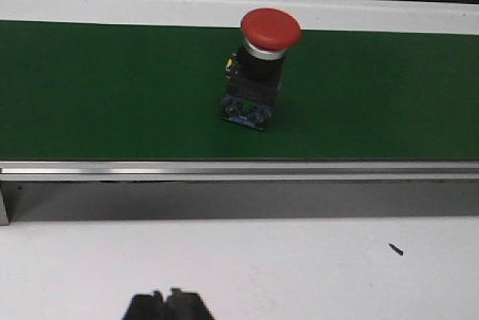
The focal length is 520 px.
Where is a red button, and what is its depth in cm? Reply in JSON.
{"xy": [270, 29], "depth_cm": 32.5}
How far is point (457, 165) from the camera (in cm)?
37.5
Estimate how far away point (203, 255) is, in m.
0.389
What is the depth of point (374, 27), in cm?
59.0
